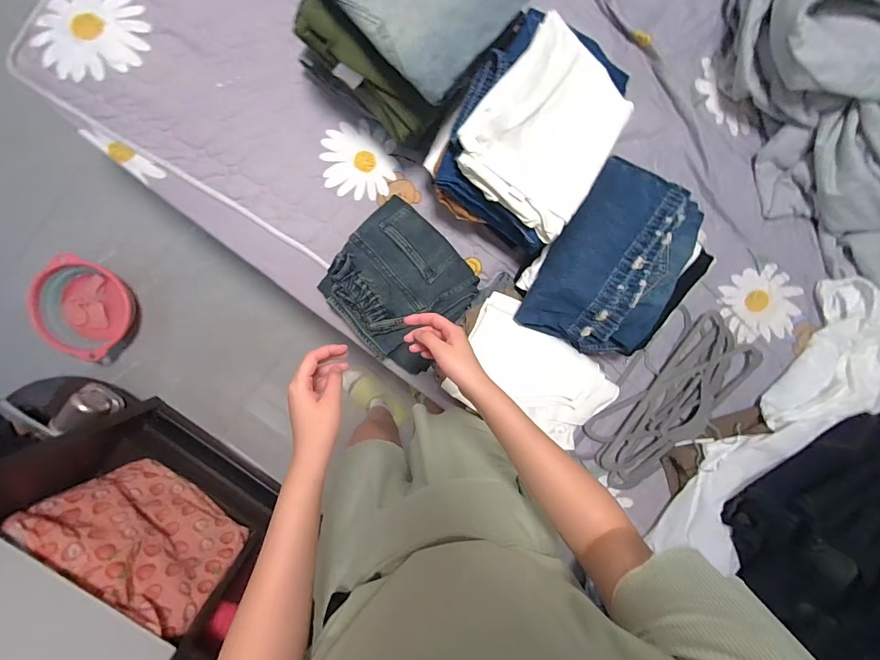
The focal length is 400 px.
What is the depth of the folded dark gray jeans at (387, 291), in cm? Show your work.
Opposite edges: (359, 225), (456, 322)
True span ≈ 27.5 cm
Apparent span = √((456 − 359)² + (322 − 225)²) = 137 px
Depth = focal length × true span ÷ apparent span = 400 × 27.5 ÷ 137 = 80.3 cm
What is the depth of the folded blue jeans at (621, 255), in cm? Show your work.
Opposite edges: (658, 175), (576, 349)
True span ≈ 35.4 cm
Apparent span = √((658 − 576)² + (349 − 175)²) = 192 px
Depth = focal length × true span ÷ apparent span = 400 × 35.4 ÷ 192 = 73.8 cm
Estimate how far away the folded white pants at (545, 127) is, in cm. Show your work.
Opposite edges: (596, 58), (488, 200)
True span ≈ 28.5 cm
Apparent span = √((596 − 488)² + (200 − 58)²) = 178 px
Depth = focal length × true span ÷ apparent span = 400 × 28.5 ÷ 178 = 64.0 cm
